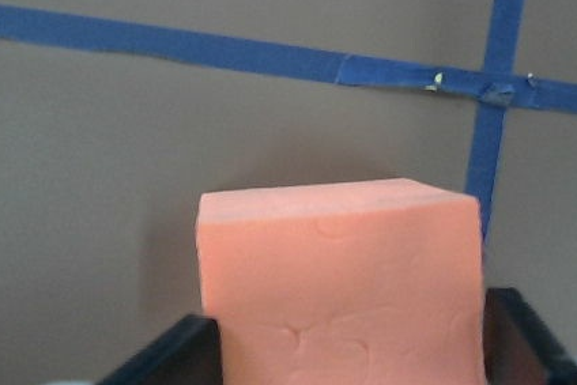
Query: The orange block near [343, 332] is how far from the camera?
Result: ~141 millimeters
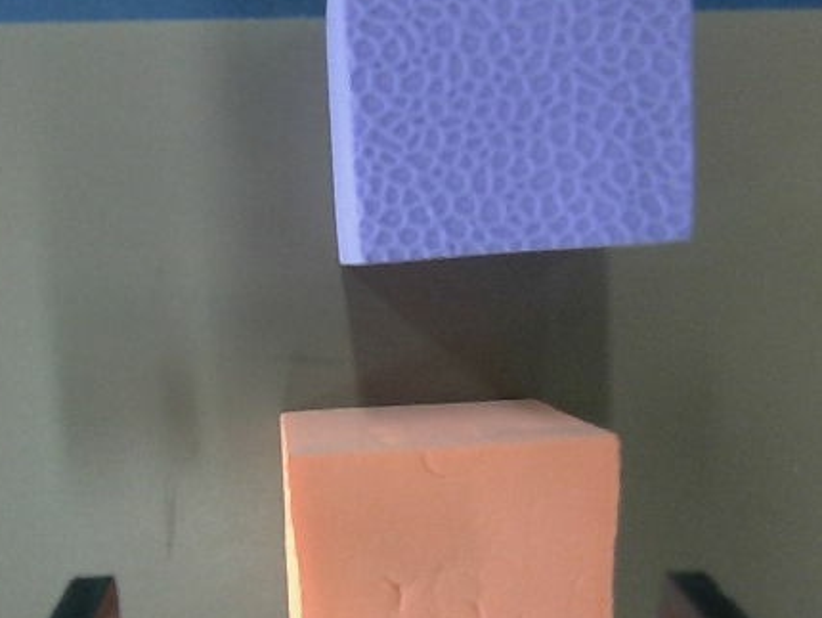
Query: The orange cube near [454, 582] is how far from the camera?
Result: ~150 millimeters
